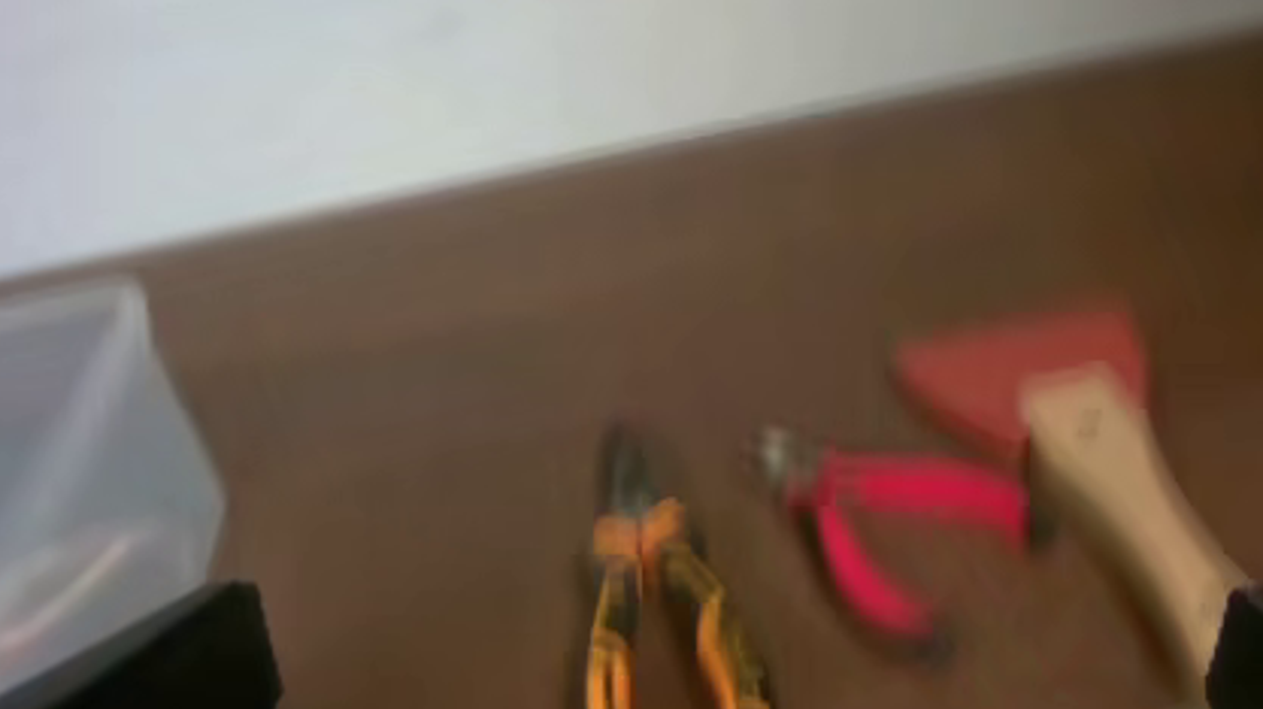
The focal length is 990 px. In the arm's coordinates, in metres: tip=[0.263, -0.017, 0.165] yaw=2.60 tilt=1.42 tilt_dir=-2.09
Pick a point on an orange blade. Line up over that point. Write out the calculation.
Orange blade: at (1007, 374)
Spot straight below the gripper: below the image
Error right in the image ≈ 0.081 m
Error up in the image ≈ 0.238 m
Image right, in the arm's axes = (cos(yaw), sin(yaw)) = (cos(2.60), sin(2.60)) = (-0.857, 0.516)
Image up, in the arm's axes = (-sin(yaw), cos(yaw)) = (-0.516, -0.857)
Move = error right × image right + error up × image up = 0.081 × (-0.857, 0.516) + 0.238 × (-0.516, -0.857) = (-0.192, -0.162) m
New position = tip + move = (0.263, -0.017) + (-0.192, -0.162) = (0.071, -0.179) m
Length of the move = √((-0.192)² + (-0.162)²) = 0.251 m
Already lined up (within 0.02 m)? 0.251 ≥ 0.02, so no
